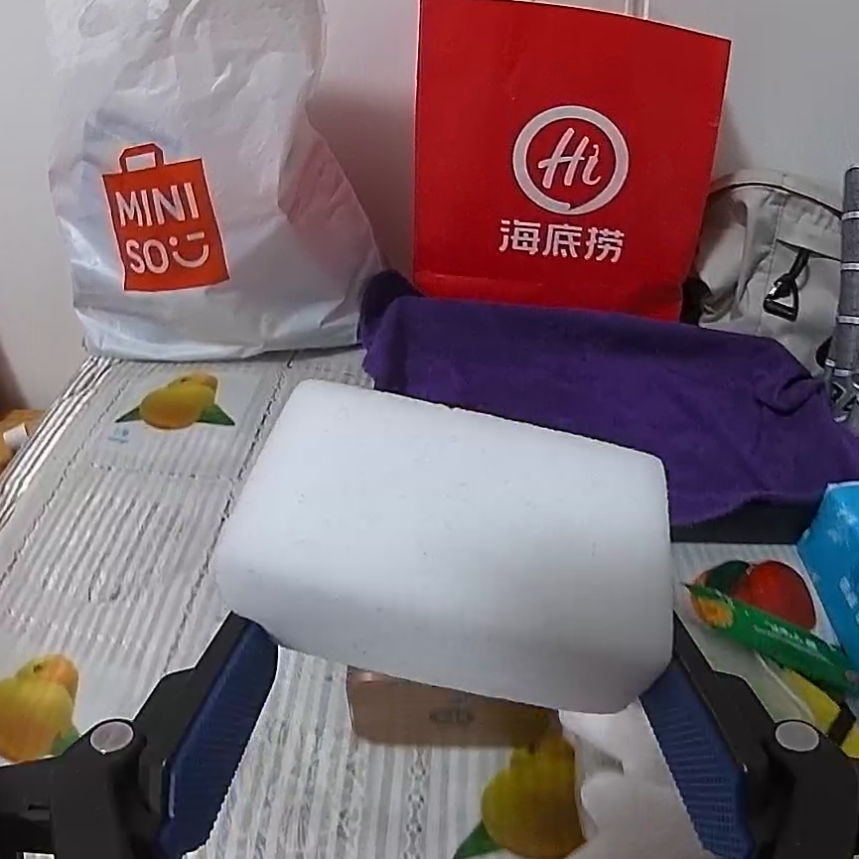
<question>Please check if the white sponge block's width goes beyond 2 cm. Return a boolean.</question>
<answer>true</answer>
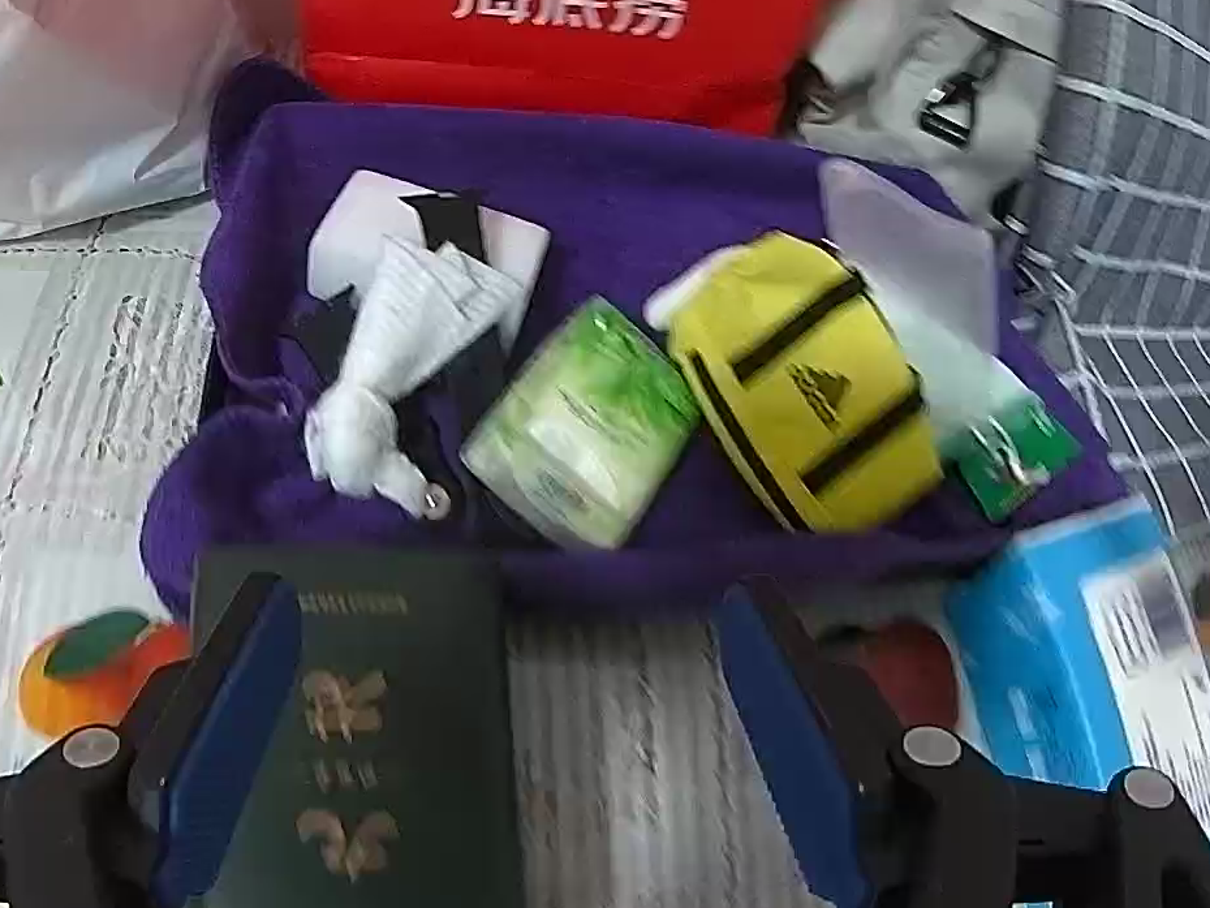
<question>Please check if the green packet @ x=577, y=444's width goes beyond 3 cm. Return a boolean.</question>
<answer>true</answer>
